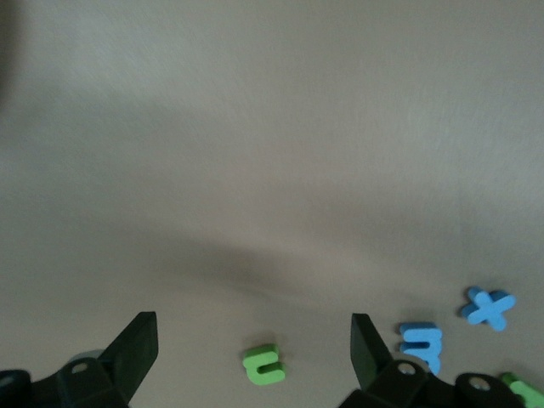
Q1. what in-plane offset gets the end effector aligned with the small green letter at (264, 364) in the wrist cam view
Measure in centimetres. Format: JSON Use signs: + is right and down.
A1. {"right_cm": 0.4, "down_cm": 4.5}

Q2. What's the along-axis gap between the gripper tips and the small green letter at (264, 364) in centimetres? Format: JSON
A2. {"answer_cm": 4.7}

Q3. What's the straight-line gap from fingertip to the blue E-shaped letter at (422, 346) in centimetres? Format: JSON
A3. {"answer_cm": 11.8}

